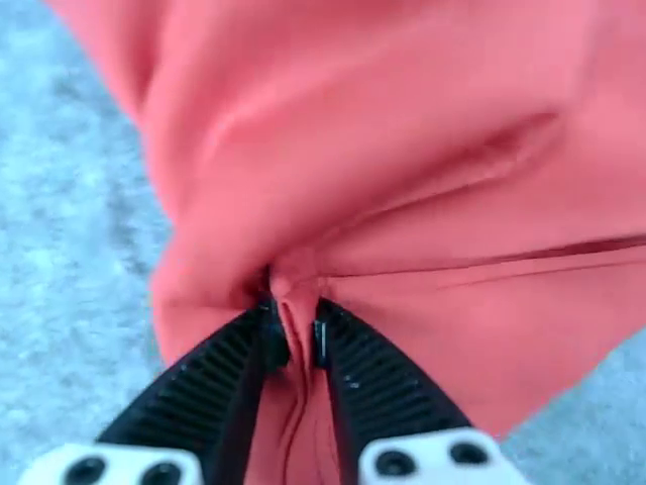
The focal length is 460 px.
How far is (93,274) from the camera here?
5.50 inches

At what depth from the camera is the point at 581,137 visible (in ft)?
0.460

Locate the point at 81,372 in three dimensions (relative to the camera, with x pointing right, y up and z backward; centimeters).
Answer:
(-7.0, -4.1, -14.1)

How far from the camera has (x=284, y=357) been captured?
0.404 ft

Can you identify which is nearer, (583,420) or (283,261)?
(283,261)

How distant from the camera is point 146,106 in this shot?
0.420ft

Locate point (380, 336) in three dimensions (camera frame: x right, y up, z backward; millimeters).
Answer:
(17, -24, -110)

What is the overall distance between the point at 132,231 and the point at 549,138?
5.10 inches

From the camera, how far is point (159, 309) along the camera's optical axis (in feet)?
0.433

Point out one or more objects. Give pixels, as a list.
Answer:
- red shirt [404,152]

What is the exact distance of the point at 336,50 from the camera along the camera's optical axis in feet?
0.411

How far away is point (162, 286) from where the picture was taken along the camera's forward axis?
131 mm

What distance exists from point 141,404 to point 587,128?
14.3cm

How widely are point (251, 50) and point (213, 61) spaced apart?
0.011m

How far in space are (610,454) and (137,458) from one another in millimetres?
172

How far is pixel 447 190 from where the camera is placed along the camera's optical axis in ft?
0.455
